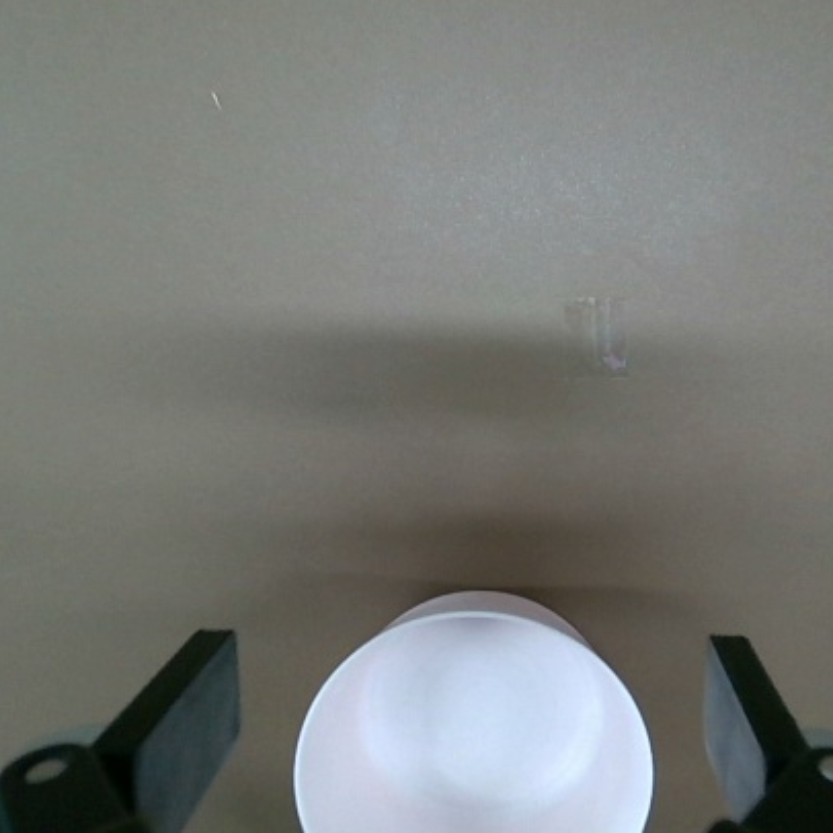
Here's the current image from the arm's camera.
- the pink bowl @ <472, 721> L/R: left
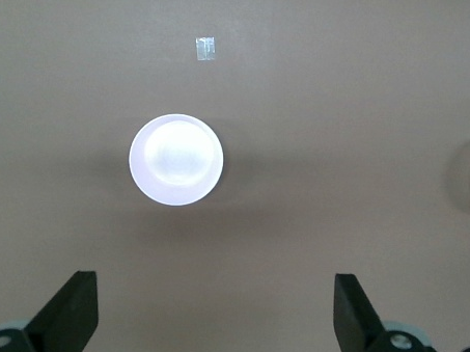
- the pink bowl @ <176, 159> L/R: left
